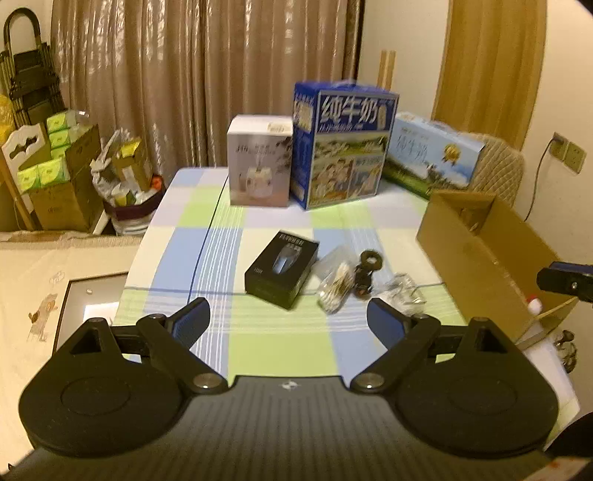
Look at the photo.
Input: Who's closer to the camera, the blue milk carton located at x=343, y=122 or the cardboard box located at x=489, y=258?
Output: The cardboard box sits closer.
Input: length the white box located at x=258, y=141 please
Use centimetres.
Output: Approximately 20.4 cm.
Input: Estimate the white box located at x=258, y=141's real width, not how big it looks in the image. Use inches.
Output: Maybe 5.3 in.
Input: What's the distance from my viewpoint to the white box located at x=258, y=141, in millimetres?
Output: Somewhere near 530 mm.
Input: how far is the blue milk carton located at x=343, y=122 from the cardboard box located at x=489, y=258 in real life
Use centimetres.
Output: Roughly 38.0 cm in a straight line.
